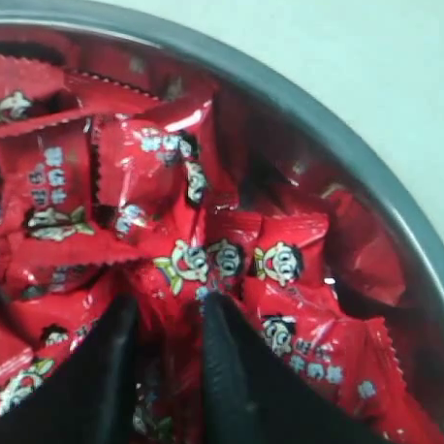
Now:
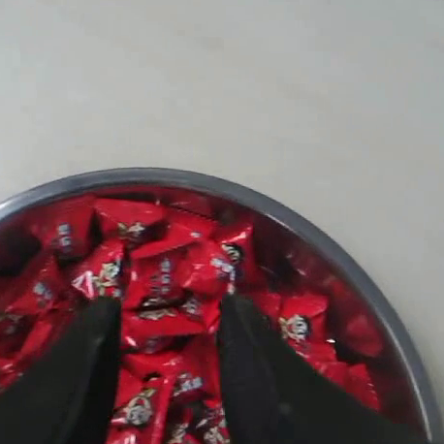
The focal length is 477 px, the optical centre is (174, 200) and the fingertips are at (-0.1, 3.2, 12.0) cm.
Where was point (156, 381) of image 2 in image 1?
[58, 341]
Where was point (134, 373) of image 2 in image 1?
[23, 332]
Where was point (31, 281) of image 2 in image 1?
out of view
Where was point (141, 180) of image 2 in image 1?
[14, 16]
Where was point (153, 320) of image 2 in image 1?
[55, 241]
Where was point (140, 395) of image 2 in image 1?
[28, 370]
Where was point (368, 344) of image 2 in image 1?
[390, 288]
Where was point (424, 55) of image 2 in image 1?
out of view
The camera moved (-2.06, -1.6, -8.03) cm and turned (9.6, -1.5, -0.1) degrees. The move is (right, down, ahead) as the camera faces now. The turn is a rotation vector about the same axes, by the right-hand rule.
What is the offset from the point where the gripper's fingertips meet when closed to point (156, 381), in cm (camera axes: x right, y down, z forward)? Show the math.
In image 1: (58, 341)
Lens distortion: small
With the camera's turn undone = (58, 341) rotated by (-9.6, 1.5, 0.1) degrees = (64, 432)
Shift in x = 64 - 156 = -92 px
Pixels from centre = 64 - 174 = -110 px
Depth = (focal length · move right - pixels from centre · move ahead) / shift = (477 · (-2.06) - (-110) · (-8.03)) / (-92) = (-982.62 - 883.3) / (-92) = -1865.92 / (-92) = 20.3 cm
Right of the camera = (x - centre x) · depth / focal length = (156 - 174) · 20.3 / 477 = -0.8 cm
Down from the camera = (y - centre y) · depth / focal length = (381 - 200) · 20.3 / 477 = 7.7 cm
Offset = (right, down, depth) - fingertips = (-0.8, 7.7, 20.3) - (-0.1, 3.2, 12.0) = (-0.7, 4.5, 8.3) cm
Between the fingers? no
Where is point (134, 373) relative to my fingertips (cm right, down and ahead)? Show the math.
In image 1: (23, 332)
Lens distortion: small
With the camera's turn undone = (23, 332) rotated by (-9.6, 1.5, 0.1) degrees = (27, 421)
Shift in x = 27 - 134 = -107 px
Pixels from centre = 27 - 174 = -147 px
Depth = (focal length · move right - pixels from centre · move ahead) / shift = (477 · (-2.06) - (-147) · (-8.03)) / (-107) = (-982.62 - 1180.41) / (-107) = -2163.03 / (-107) = 20.2 cm
Right of the camera = (x - centre x) · depth / focal length = (134 - 174) · 20.2 / 477 = -1.7 cm
Down from the camera = (y - centre y) · depth / focal length = (373 - 200) · 20.2 / 477 = 7.3 cm
Offset = (right, down, depth) - fingertips = (-1.7, 7.3, 20.2) - (-0.1, 3.2, 12.0) = (-1.6, 4.1, 8.2) cm
Between the fingers? no
